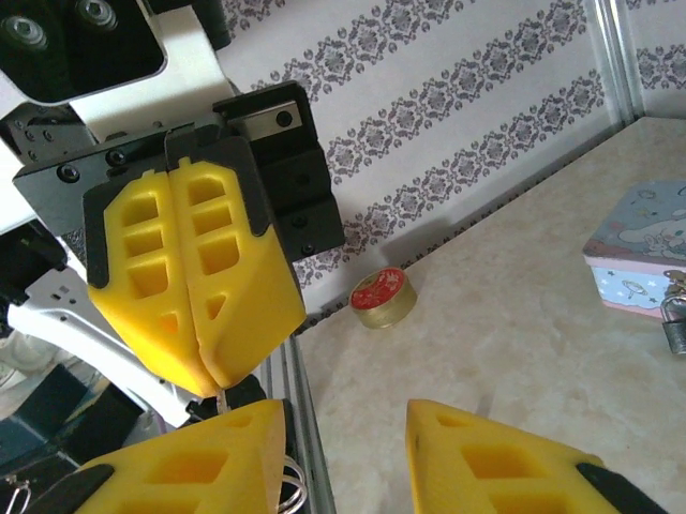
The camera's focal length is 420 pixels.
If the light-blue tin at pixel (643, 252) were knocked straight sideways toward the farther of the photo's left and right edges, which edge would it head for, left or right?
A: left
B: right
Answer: A
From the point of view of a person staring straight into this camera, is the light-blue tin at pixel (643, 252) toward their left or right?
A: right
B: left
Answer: B
